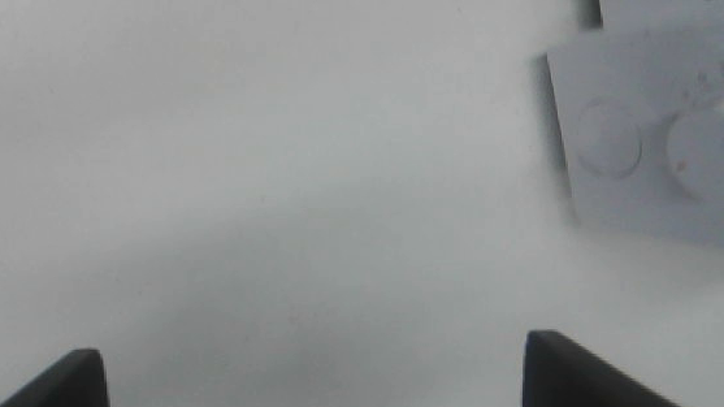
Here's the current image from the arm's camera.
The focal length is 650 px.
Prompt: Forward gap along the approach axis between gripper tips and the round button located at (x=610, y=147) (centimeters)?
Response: roughly 17.1 cm

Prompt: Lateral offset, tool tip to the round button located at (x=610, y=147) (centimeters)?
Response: right by 13.4 cm

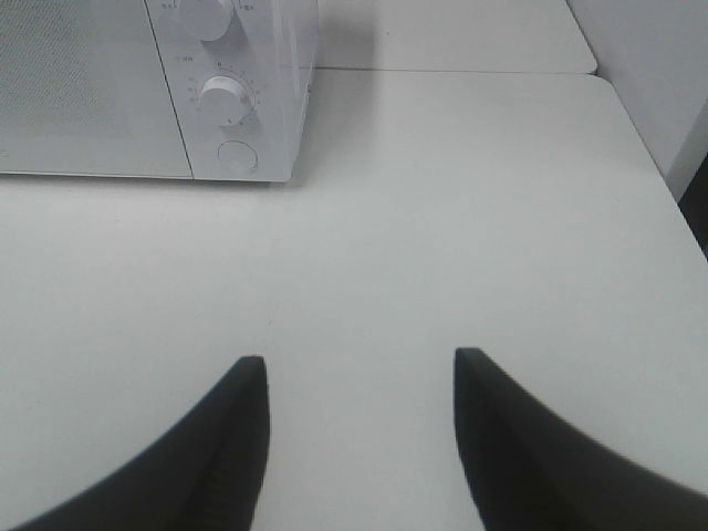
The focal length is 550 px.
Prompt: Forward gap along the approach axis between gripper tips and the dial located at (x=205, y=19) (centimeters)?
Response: roughly 32.5 cm

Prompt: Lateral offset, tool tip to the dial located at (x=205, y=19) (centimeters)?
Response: left by 9.9 cm

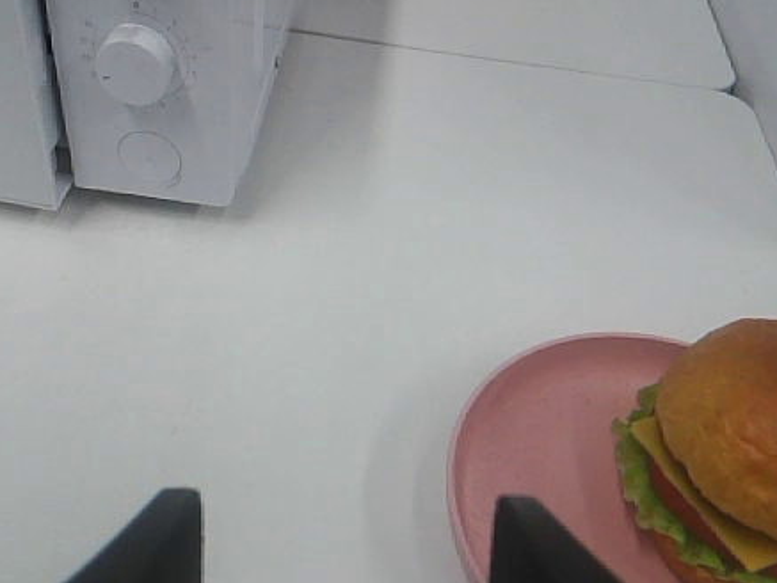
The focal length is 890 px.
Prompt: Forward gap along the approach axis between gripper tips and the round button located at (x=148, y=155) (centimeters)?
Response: roughly 39.8 cm

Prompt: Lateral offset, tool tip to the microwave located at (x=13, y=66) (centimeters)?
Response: left by 16.8 cm

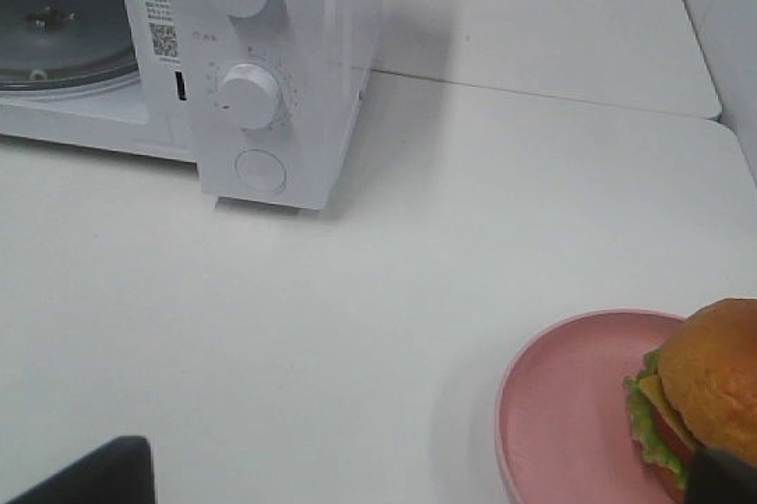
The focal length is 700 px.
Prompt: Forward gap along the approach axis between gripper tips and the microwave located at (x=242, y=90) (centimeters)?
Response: roughly 35.2 cm

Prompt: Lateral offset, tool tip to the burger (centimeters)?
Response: right by 15.9 cm

